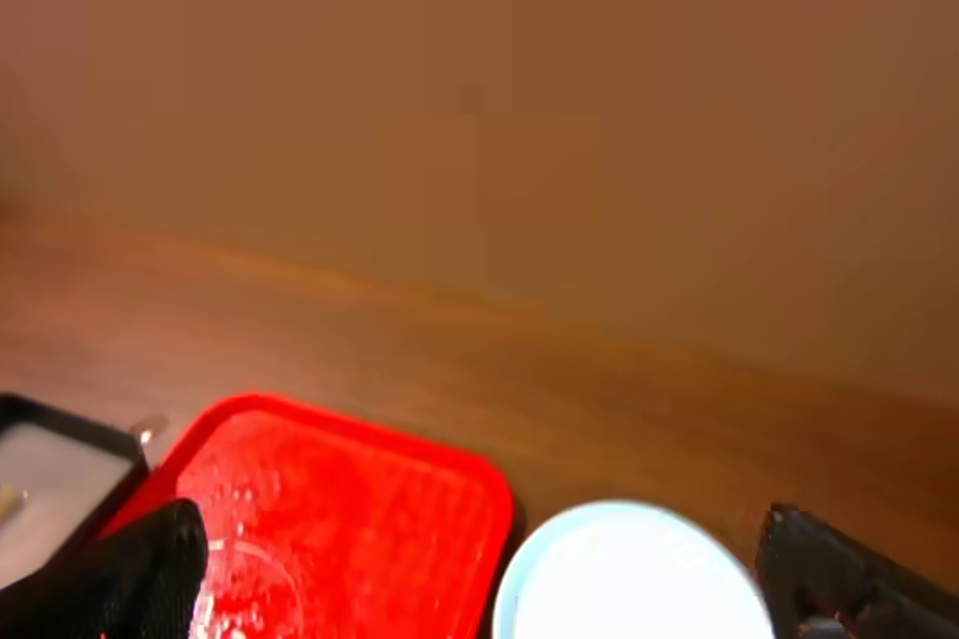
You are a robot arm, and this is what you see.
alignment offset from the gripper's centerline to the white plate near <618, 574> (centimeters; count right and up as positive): [10.0, -27.8]
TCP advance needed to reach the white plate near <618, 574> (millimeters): 237
